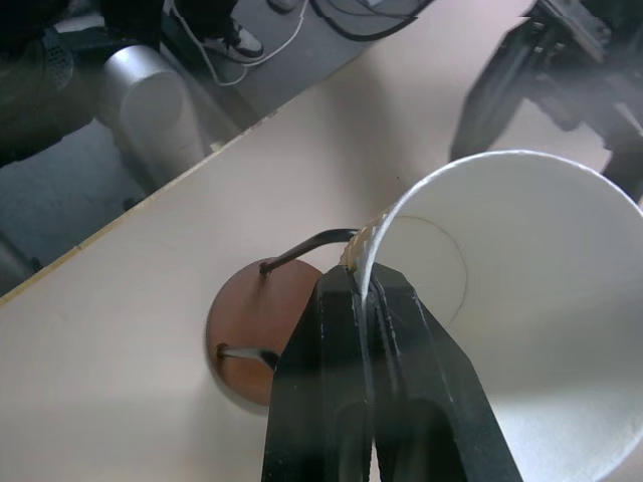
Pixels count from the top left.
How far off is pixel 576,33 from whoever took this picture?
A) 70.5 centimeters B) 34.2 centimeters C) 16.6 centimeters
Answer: C
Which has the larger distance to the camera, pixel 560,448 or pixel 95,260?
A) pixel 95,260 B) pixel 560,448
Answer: A
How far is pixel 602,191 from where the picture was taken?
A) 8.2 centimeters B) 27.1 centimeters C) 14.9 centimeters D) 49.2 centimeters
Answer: A
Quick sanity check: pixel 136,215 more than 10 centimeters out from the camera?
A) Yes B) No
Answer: A
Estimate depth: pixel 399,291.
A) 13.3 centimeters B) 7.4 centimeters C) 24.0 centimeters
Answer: B
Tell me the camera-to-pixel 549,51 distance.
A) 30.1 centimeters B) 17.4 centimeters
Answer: B
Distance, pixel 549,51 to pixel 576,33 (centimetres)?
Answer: 1.1 centimeters.
